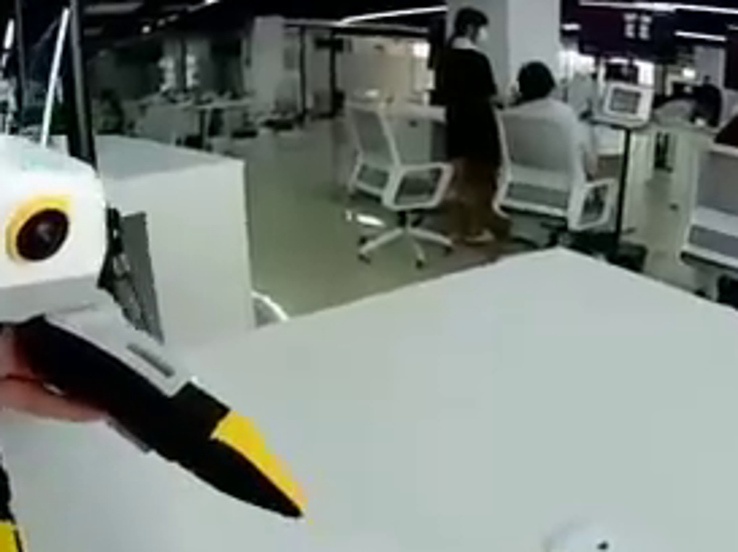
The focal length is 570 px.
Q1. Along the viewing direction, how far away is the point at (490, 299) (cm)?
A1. 79 cm

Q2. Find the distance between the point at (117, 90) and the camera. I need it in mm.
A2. 4726 mm

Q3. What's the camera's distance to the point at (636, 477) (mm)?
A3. 422 mm

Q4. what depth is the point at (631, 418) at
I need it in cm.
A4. 50 cm

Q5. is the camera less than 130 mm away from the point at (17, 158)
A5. no

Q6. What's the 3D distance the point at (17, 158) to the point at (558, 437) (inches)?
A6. 18 in

